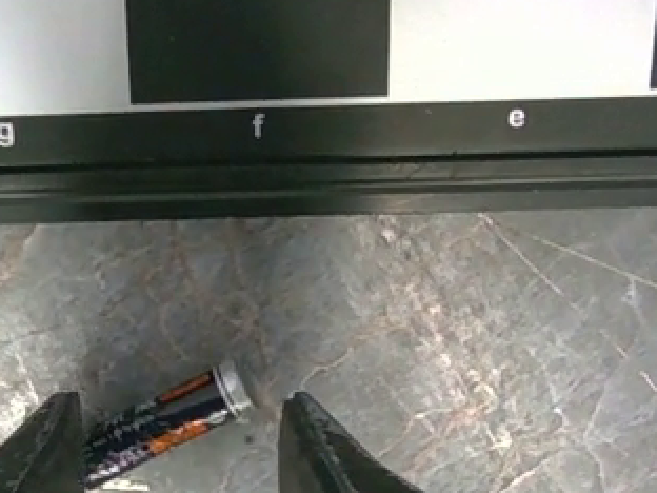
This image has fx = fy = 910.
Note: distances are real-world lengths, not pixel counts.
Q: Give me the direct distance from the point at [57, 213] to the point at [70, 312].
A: 3.0 cm
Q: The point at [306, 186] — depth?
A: 13.0 cm
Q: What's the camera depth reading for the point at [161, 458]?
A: 15.7 cm
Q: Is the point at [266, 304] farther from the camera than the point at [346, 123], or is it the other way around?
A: the point at [266, 304]
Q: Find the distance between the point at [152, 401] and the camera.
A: 14.9 cm
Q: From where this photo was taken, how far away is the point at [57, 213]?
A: 12.6 cm
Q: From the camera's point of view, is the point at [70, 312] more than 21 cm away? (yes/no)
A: no
